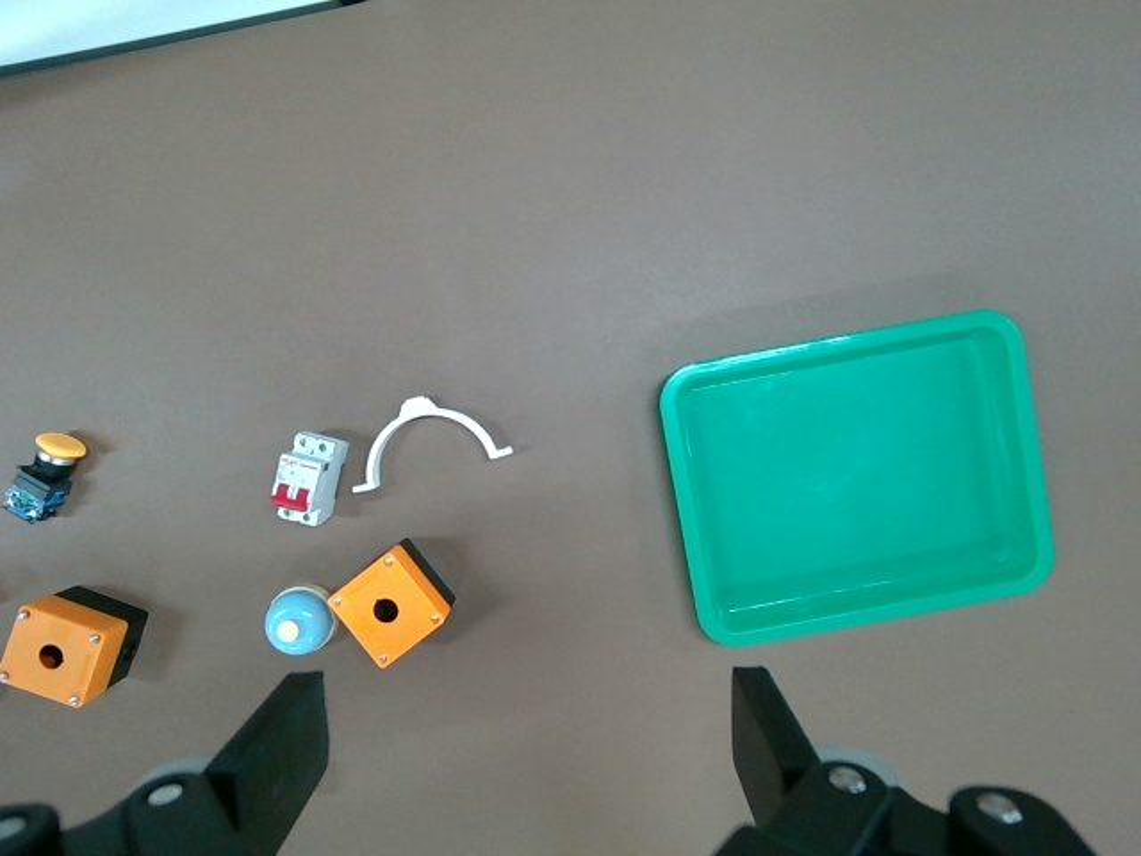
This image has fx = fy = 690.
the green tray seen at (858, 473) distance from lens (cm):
64.4
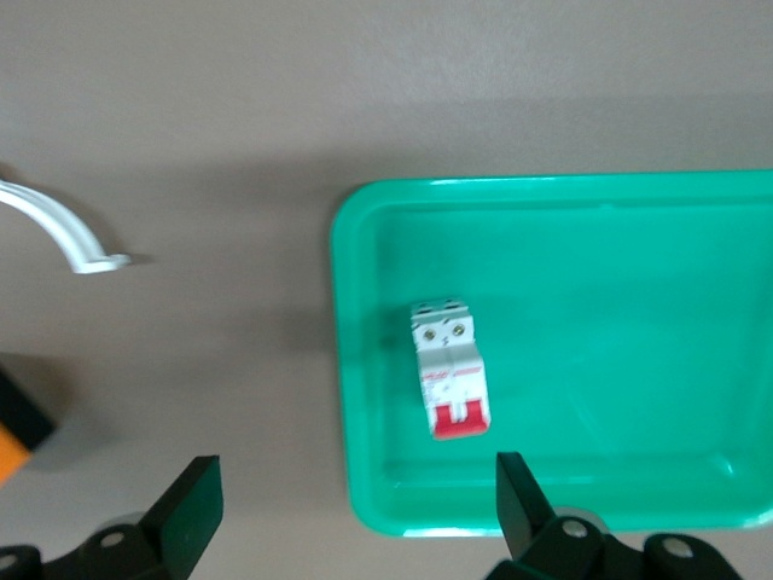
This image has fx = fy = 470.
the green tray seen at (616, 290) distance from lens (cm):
31.5
